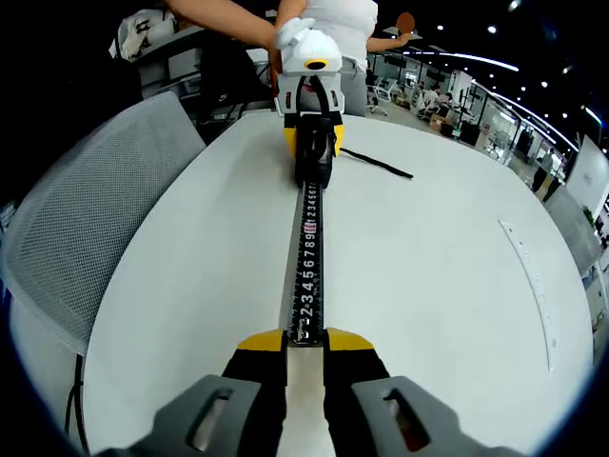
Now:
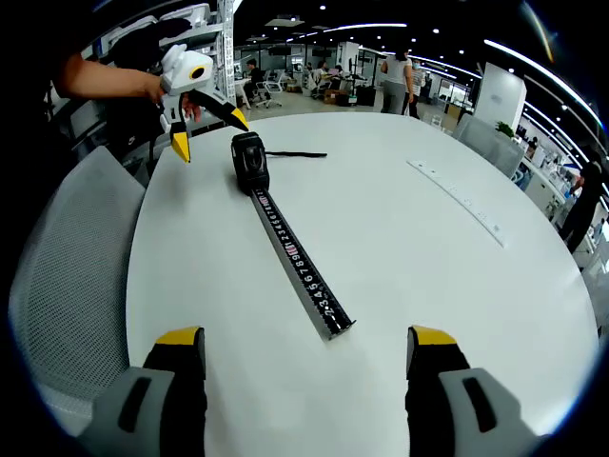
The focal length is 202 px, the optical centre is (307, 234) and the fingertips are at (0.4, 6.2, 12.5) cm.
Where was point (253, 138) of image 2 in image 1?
[324, 120]
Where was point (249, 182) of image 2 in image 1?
[304, 170]
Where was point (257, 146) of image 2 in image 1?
[325, 130]
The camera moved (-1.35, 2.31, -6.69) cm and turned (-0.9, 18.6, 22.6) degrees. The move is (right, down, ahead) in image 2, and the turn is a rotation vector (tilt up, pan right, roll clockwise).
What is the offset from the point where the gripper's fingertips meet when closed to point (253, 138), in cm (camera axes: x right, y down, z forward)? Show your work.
Match in image 1: (324, 120)
Lens distortion: too large to triangulate
Estimated depth: about 26.2 cm
Right of the camera: about -7.8 cm
Down from the camera: about -13.9 cm
From the fingertips = (right, down, depth) - fingertips = (-7.8, -13.9, 26.2) - (0.4, 6.2, 12.5) = (-8.2, -20.1, 13.7) cm
Would the fingertips close on that exact spot? no
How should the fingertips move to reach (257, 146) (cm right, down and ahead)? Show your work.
Match in image 1: (325, 130)
Lens distortion: too large to triangulate
Estimated depth: about 26.3 cm
Right of the camera: about -7.1 cm
Down from the camera: about -12.7 cm
From the fingertips = (right, down, depth) - fingertips = (-7.1, -12.7, 26.3) - (0.4, 6.2, 12.5) = (-7.5, -18.9, 13.8) cm
Would the fingertips close on that exact spot? no
